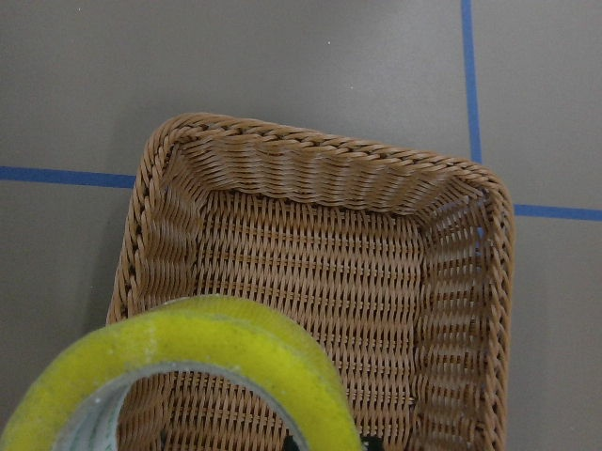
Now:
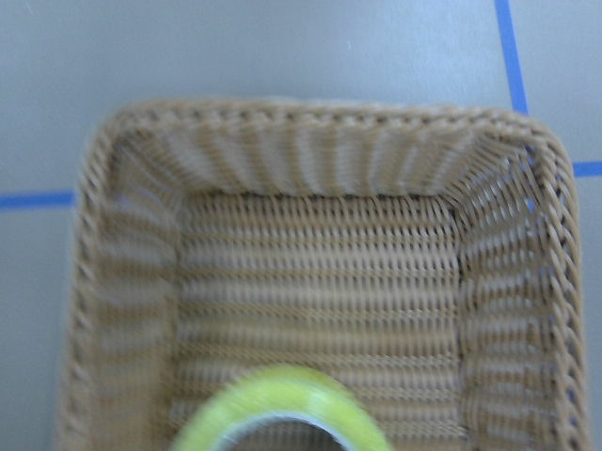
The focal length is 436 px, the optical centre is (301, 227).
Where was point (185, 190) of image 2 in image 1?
[212, 187]
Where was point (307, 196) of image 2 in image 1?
[309, 204]
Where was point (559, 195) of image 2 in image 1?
[502, 227]
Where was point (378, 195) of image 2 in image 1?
[365, 210]
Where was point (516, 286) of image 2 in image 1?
[465, 291]
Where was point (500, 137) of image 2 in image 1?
[466, 180]
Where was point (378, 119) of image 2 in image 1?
[380, 154]
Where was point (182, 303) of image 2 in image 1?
[199, 279]
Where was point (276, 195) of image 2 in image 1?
[284, 200]
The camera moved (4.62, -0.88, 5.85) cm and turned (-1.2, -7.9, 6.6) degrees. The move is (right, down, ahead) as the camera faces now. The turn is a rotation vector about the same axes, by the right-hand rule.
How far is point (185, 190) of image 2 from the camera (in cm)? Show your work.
Same point in image 1: (212, 187)
Lens distortion: small
Corrected for the turn = (212, 187) rotated by (1.2, 7.9, -6.6) degrees = (269, 186)
Parallax in x = 269 - 185 = 84 px
Pixels from centre = 269 - 301 = -32 px
Depth = (focal length × move right - pixels from centre × move ahead) / parallax = (436 × 4.62 - (-32) × 5.85) / 84 = (2014.32 - (-187.2)) / 84 = 2201.52 / 84 = 26.2 cm
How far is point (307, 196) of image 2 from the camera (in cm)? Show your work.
Same point in image 1: (309, 204)
Lens distortion: small
Corrected for the turn = (309, 204) rotated by (1.2, 7.9, -6.6) degrees = (366, 190)
Parallax in x = 366 - 307 = 59 px
Pixels from centre = 366 - 301 = 65 px
Depth = (focal length × move right - pixels from centre × move ahead) / parallax = (436 × 4.62 - 65 × 5.85) / 59 = (2014.32 - 380.25) / 59 = 1634.07 / 59 = 27.7 cm
